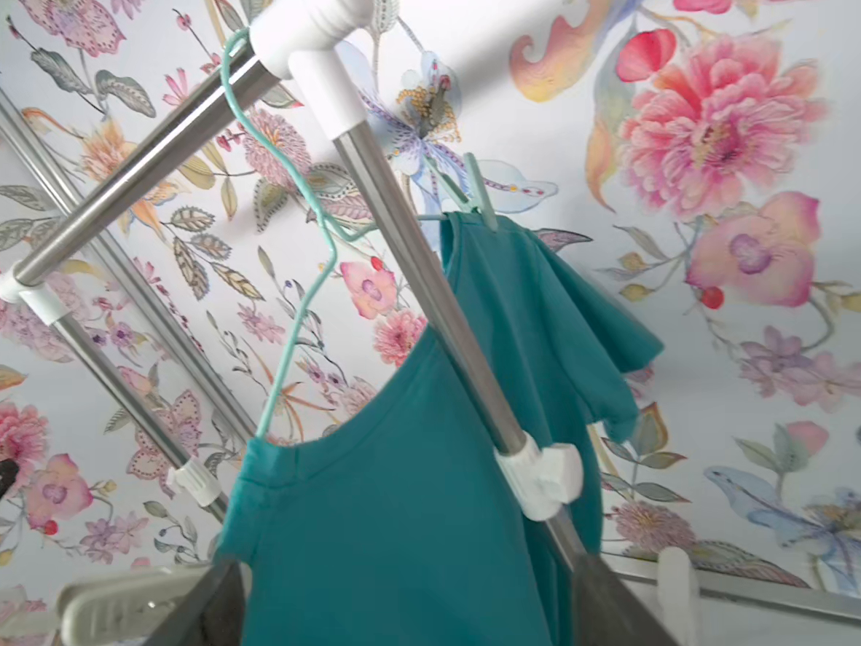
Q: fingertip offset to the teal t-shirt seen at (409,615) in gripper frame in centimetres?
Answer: right: 0.1 cm, down: 12.9 cm, forward: 7.9 cm
